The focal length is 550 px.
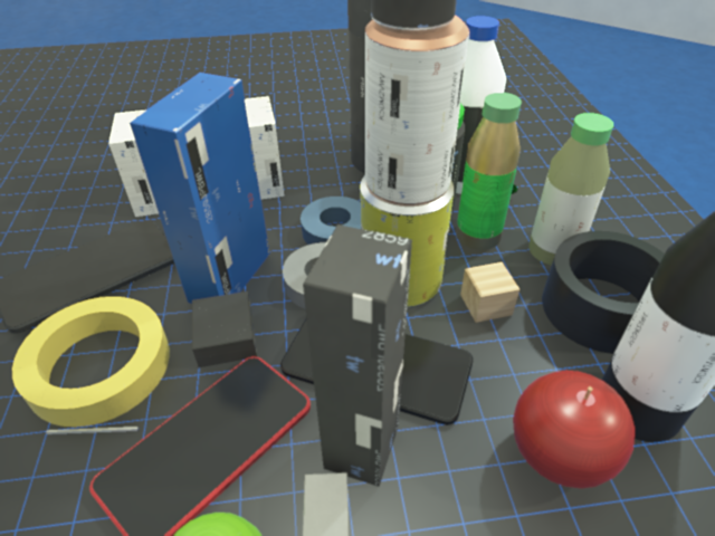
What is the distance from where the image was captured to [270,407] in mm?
401

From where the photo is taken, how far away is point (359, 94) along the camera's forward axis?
22.73 inches

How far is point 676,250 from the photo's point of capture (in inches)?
12.31

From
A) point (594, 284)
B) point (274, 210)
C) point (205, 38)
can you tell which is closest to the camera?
point (594, 284)

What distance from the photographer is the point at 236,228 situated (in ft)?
1.516

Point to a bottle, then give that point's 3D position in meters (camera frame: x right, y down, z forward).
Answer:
[572, 185], at (0.181, -0.069, 0.460)

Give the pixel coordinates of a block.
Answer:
[222,329]

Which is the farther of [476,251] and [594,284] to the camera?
[476,251]

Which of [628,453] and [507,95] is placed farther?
[507,95]

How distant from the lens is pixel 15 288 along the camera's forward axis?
19.44 inches

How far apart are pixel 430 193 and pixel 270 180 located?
0.242 metres

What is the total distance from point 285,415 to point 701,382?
27.3 cm

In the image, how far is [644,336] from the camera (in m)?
0.342

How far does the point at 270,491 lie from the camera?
363 millimetres

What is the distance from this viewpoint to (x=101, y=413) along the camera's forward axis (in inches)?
15.59

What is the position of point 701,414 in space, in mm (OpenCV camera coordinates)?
(253, 108, 401)

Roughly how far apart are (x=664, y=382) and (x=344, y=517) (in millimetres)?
216

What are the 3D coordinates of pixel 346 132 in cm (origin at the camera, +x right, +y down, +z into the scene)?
(-1.4, -17.7, 70.9)

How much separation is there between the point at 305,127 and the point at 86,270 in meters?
0.336

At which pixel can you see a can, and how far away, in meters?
[412,111], 0.353 meters
